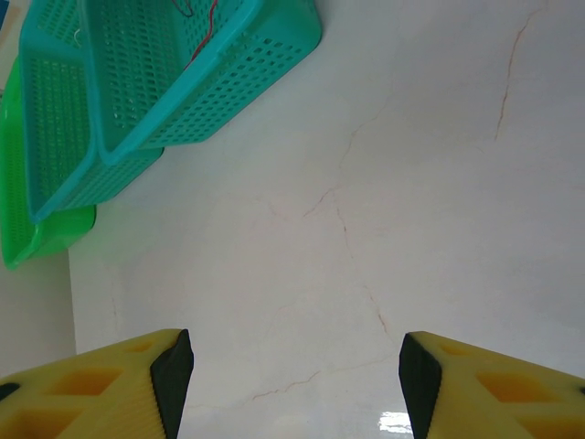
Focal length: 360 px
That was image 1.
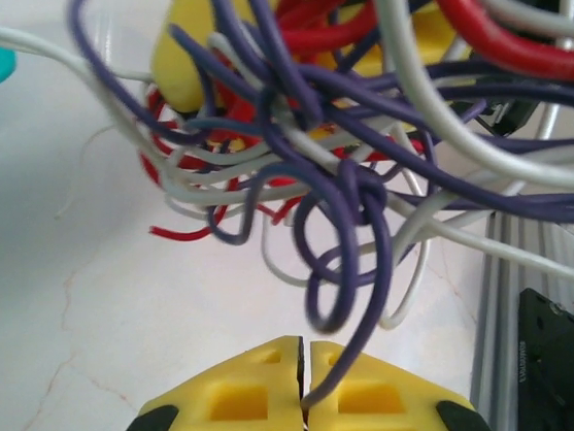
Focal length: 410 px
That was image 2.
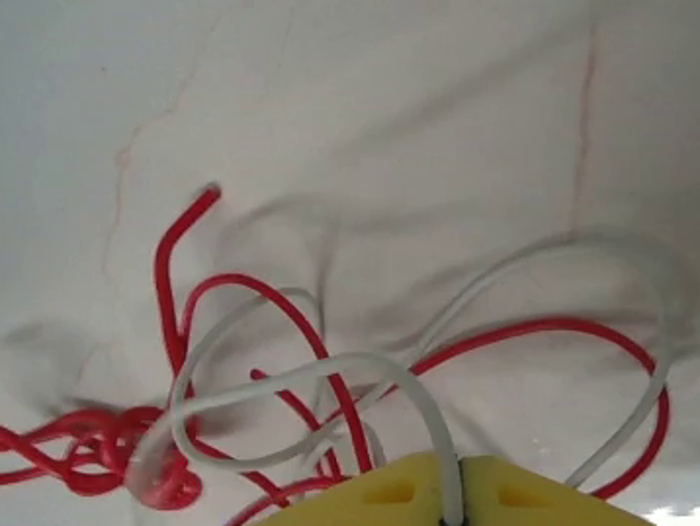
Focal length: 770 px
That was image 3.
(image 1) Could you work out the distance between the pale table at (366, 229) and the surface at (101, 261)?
~52.3 centimetres.
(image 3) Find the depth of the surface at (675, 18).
~9.9 centimetres.
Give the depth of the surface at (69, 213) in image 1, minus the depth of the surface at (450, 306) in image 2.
24.2 centimetres.
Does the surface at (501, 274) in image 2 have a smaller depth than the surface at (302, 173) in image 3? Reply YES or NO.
NO.
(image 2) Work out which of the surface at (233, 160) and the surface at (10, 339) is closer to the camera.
The surface at (233, 160).
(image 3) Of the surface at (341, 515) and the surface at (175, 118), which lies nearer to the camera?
The surface at (341, 515).
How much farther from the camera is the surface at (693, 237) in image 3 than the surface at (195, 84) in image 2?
2.6 centimetres.
